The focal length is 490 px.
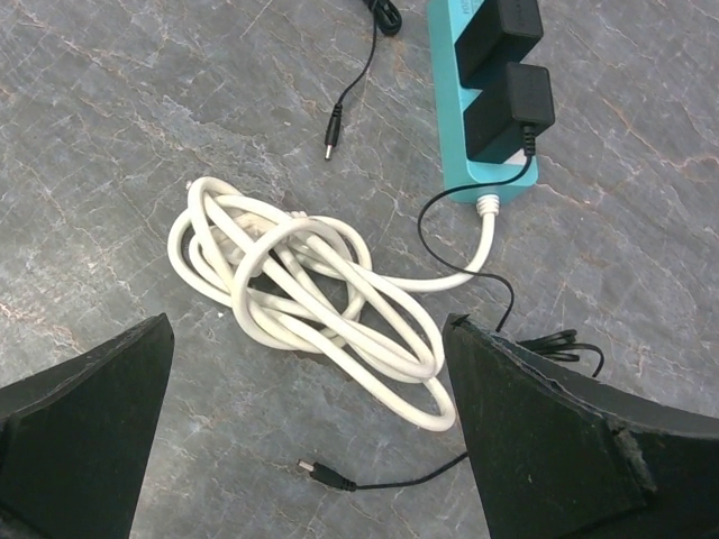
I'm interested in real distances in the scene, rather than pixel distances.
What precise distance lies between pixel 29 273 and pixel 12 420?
0.710 feet

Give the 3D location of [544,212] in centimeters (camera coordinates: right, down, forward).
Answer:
(12.6, -3.9, 34.6)

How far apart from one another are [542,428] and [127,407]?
3.50 inches

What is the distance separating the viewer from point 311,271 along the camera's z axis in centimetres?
28.6

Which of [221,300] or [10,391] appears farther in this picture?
[221,300]

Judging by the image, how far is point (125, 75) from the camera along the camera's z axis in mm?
283

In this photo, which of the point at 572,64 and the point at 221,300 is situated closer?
the point at 221,300

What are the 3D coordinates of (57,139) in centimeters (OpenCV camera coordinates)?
(-17.4, -7.5, 26.3)

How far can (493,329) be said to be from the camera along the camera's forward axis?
31.3 centimetres

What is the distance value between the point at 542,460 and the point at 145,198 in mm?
250

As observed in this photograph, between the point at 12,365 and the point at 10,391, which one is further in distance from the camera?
the point at 12,365

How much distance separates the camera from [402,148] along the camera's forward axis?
12.83 inches

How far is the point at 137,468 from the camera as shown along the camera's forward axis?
0.375ft

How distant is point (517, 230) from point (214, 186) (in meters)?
0.202

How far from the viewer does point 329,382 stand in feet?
0.906

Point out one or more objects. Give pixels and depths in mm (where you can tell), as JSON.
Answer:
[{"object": "teal power strip", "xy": [495, 171], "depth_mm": 302}, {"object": "coiled white cable", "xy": [282, 230]}]

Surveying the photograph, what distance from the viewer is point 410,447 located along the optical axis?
281mm

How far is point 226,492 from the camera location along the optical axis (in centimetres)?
24.7
